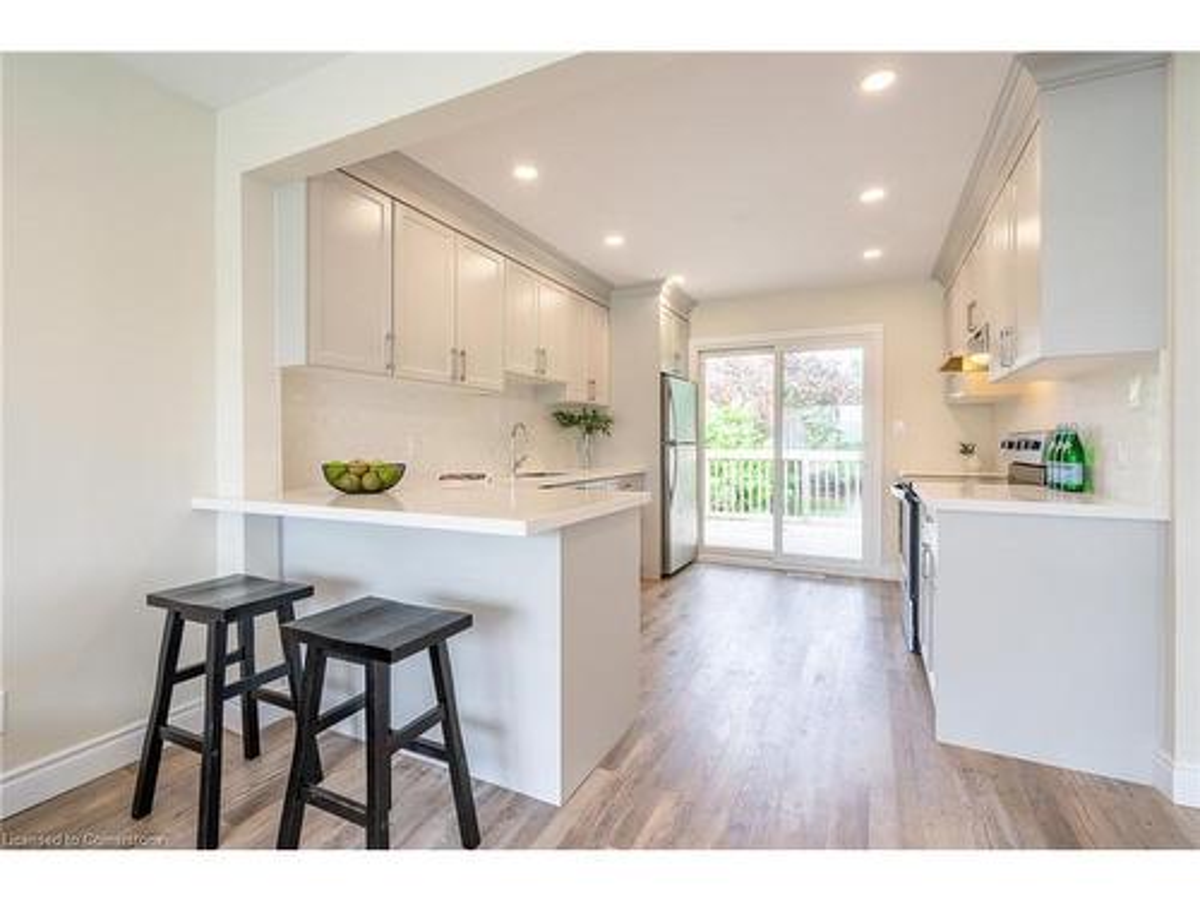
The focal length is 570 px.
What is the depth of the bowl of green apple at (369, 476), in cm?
215.2
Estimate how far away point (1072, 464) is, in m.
2.455
